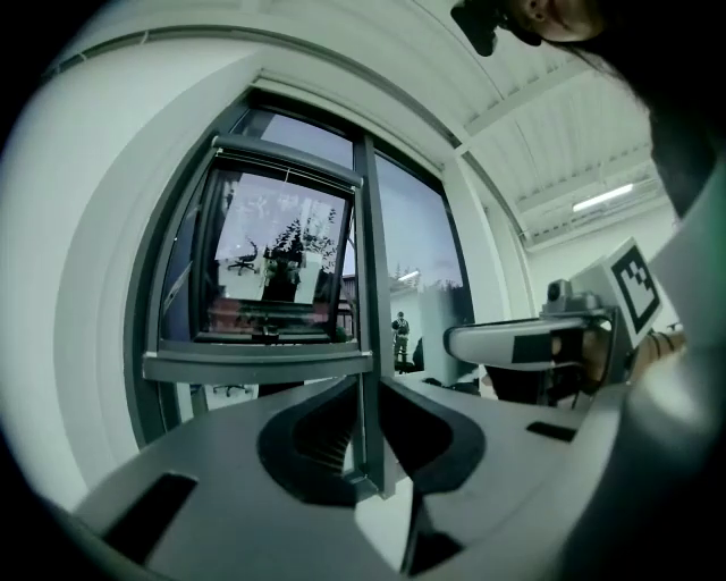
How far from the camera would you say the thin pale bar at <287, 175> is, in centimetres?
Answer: 60.9 centimetres
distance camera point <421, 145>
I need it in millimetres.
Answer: 1146 millimetres
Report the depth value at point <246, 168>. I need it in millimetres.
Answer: 526 millimetres
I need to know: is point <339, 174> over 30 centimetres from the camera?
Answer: yes
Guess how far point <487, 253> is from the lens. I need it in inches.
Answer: 40.1 inches
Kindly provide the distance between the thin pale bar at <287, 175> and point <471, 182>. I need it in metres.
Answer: 1.466 metres
